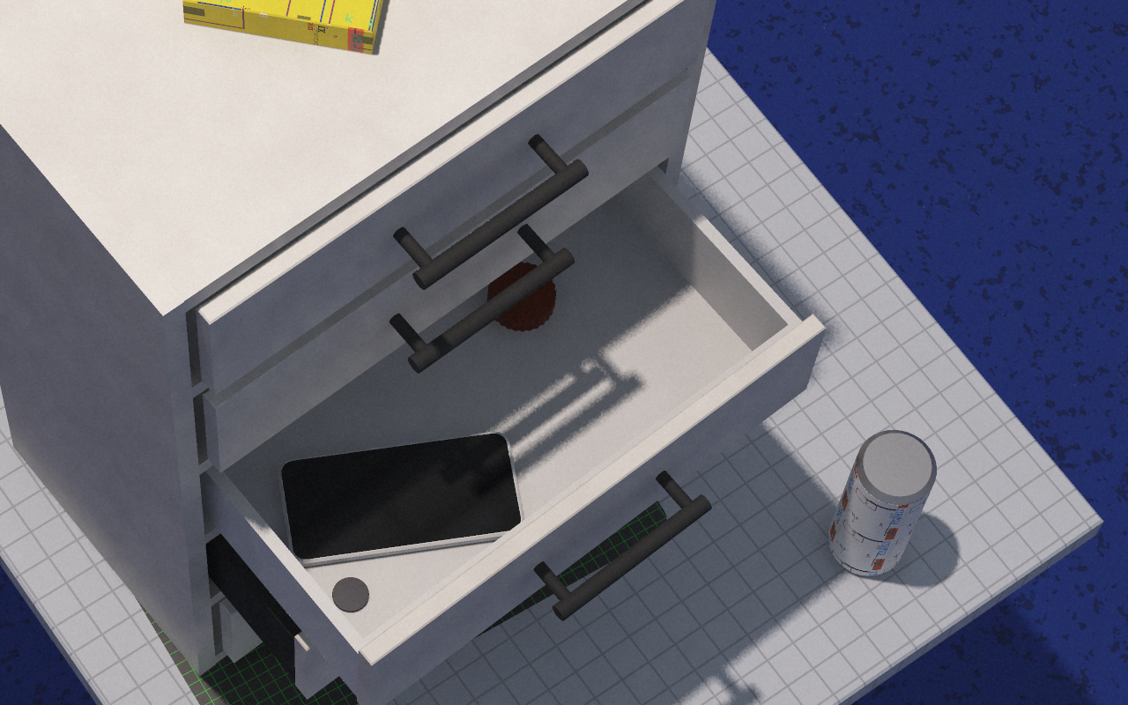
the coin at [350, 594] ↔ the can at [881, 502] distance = 0.37 m
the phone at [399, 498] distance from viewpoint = 1.90 m
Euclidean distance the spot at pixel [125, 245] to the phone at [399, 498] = 0.34 m
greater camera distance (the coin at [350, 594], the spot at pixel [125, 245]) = The coin at [350, 594]
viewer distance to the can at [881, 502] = 2.04 m
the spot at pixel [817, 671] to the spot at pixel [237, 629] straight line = 0.39 m
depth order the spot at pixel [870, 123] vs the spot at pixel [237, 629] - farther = The spot at pixel [870, 123]
